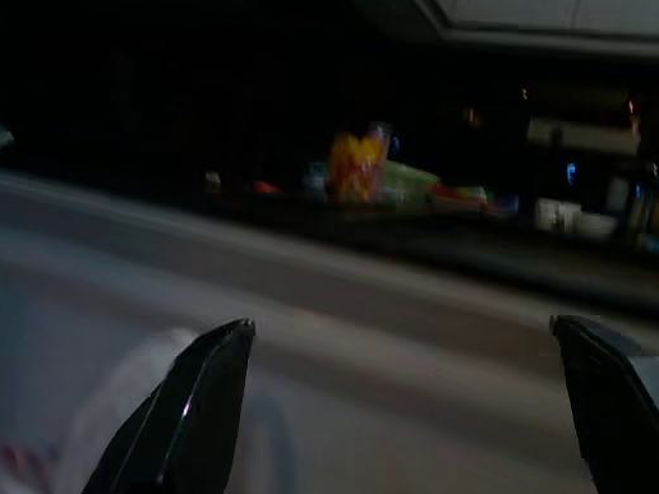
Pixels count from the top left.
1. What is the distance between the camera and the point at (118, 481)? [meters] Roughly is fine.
0.07
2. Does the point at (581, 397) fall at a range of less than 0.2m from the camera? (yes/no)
Yes.
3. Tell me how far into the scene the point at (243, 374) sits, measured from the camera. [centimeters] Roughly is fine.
11
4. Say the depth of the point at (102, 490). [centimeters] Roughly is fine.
7
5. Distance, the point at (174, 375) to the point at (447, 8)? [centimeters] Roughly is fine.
107
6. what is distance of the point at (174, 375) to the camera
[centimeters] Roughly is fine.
9
